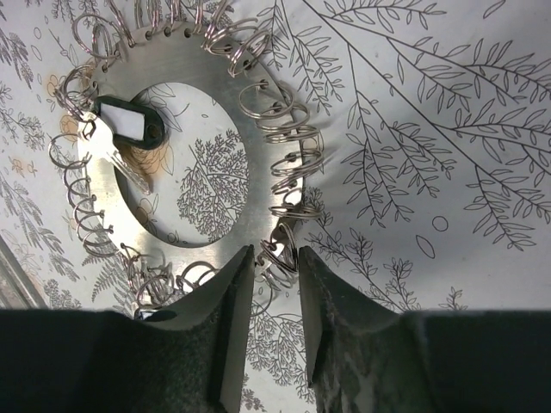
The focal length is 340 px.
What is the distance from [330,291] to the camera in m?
0.092

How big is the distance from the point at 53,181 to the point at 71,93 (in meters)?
0.065

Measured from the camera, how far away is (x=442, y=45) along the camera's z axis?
4.64 inches

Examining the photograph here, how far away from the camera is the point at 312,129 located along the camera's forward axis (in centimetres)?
14.5

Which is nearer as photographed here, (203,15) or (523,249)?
(523,249)

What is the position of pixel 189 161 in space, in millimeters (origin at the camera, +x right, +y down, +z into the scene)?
(-46, -26, 176)

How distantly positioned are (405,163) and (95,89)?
172 mm

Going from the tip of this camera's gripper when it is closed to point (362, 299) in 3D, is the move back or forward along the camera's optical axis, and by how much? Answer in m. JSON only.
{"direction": "back", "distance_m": 0.063}

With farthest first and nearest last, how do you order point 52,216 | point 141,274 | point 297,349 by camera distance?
point 52,216 → point 141,274 → point 297,349

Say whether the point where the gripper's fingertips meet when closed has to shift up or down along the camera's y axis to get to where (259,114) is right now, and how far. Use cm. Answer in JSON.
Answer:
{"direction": "up", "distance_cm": 6.2}

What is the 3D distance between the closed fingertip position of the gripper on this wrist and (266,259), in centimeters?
2.1

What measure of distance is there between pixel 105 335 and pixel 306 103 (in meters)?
0.128

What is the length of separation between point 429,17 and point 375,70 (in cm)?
2.4

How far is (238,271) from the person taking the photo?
0.109 meters

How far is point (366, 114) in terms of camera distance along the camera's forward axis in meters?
0.134

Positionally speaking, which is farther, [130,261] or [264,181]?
[130,261]

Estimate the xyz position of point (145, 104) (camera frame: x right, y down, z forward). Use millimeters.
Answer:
(-71, -57, 179)

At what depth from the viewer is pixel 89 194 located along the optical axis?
0.705 feet

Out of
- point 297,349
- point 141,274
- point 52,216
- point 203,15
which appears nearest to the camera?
point 203,15

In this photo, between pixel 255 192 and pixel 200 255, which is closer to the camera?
pixel 255 192

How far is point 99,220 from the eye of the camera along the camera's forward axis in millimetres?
220

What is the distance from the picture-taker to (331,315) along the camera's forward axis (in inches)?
3.05

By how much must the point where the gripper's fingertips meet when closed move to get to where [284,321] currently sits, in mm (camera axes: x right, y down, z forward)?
(4, 40, 27)

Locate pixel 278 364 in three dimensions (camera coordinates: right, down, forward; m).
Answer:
(0.000, 0.085, 0.186)

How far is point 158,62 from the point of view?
0.168 meters

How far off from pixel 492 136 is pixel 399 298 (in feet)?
0.246
